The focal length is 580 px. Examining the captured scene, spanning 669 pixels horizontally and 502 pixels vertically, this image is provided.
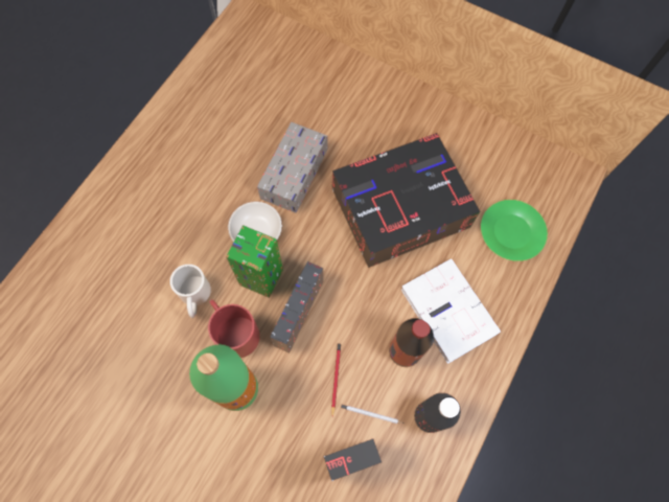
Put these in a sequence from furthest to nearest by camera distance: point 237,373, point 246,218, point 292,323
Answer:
point 246,218 → point 292,323 → point 237,373

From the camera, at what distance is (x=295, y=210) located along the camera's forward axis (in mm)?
1290

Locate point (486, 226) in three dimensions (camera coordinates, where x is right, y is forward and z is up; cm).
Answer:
(33.9, 128.6, 5.5)

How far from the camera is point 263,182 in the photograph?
1.257 m

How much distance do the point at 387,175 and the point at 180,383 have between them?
2.002 ft

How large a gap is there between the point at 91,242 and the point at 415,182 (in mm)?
722

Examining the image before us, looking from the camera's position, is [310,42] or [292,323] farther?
[310,42]

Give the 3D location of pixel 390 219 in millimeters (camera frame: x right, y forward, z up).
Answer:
(117, 1202, 67)

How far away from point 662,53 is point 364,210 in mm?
1536

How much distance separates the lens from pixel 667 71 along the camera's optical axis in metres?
2.251

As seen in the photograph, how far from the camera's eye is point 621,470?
1739mm

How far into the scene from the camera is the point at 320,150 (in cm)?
128.8

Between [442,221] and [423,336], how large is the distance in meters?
0.305

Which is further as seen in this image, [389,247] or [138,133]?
[138,133]

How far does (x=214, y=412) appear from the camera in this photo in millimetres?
1149

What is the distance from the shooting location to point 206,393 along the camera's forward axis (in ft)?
3.040

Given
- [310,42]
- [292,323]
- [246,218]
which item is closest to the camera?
[292,323]

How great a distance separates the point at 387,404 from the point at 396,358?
0.099 meters

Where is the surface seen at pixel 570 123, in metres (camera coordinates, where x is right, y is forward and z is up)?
(0.530, 1.295, 0.285)

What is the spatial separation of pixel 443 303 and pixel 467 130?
0.448 metres

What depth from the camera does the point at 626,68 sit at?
2253mm

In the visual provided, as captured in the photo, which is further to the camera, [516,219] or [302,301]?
[516,219]

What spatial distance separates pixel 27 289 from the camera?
1.232 meters
